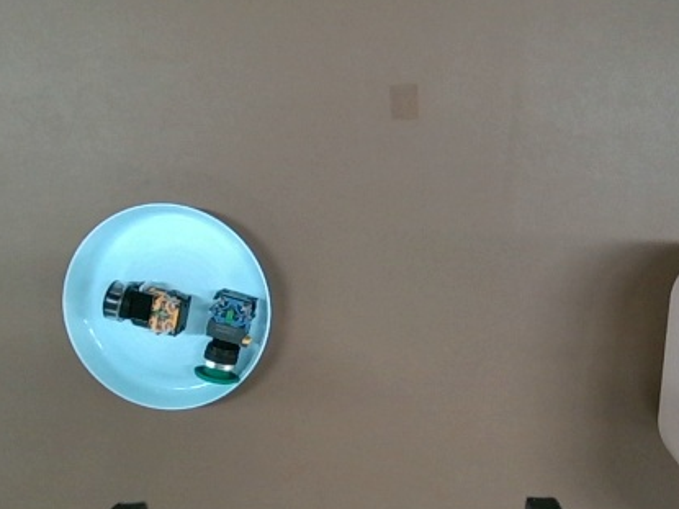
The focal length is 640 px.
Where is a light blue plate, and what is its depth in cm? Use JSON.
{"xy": [177, 247], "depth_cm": 56.7}
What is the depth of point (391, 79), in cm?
54.4
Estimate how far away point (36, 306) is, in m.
0.58
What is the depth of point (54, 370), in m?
0.59
